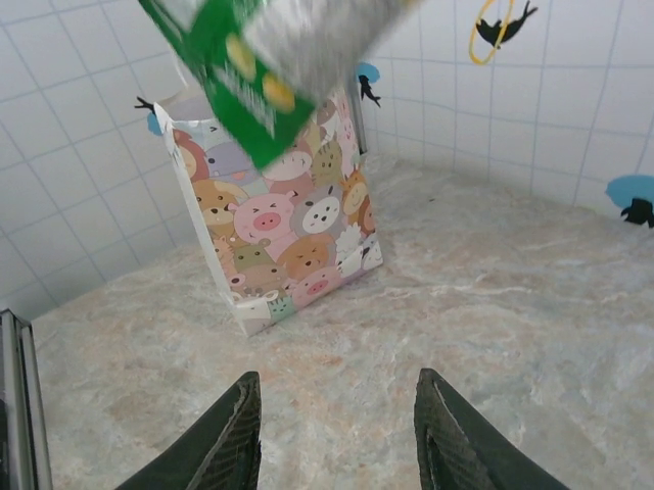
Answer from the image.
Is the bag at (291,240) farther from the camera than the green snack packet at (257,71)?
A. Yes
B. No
A
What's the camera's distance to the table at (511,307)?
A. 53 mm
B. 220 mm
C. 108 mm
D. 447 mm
D
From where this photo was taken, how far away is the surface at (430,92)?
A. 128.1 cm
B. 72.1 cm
B
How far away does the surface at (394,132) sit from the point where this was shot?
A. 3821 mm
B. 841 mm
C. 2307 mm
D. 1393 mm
B
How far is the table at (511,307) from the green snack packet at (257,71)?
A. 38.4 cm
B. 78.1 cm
A
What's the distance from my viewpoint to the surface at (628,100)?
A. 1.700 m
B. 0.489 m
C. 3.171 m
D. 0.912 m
B
